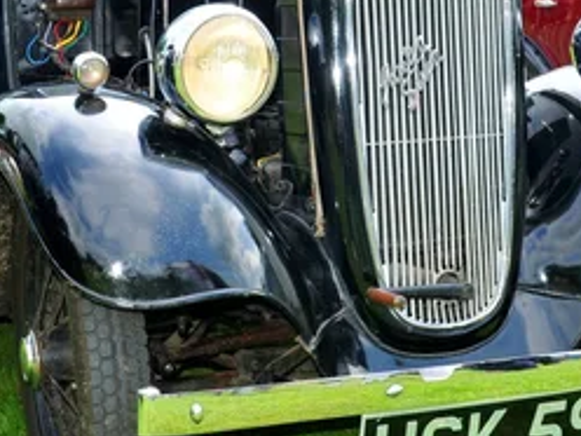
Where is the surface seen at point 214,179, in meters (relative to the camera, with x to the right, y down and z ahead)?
(-0.16, -0.08, 2.60)

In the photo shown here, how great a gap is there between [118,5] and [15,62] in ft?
1.04

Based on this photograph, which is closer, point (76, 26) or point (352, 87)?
point (352, 87)

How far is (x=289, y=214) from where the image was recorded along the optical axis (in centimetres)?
273

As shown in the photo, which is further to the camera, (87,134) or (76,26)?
(76,26)

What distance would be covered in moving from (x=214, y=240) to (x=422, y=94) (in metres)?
0.54

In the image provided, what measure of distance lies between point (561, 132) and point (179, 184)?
1.03 meters

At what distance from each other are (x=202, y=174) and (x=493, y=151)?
644 mm

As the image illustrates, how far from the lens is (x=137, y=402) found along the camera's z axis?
8.29ft

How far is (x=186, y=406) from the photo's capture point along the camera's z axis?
2.30 meters

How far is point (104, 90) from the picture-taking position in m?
2.87

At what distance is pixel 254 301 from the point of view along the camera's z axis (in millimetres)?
2567

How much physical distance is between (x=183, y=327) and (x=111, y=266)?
1.97 ft

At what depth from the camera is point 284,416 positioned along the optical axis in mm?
2336

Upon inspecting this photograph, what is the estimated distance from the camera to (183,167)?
2.59m

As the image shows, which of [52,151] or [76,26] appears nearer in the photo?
[52,151]

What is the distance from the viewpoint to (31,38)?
338 cm

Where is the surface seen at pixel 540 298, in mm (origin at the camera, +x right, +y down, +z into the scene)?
(557, 181, 2785)

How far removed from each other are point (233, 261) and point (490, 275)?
585 mm

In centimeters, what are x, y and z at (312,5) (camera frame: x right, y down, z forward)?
(5, -45, 264)

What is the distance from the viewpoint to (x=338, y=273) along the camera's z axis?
8.63 ft
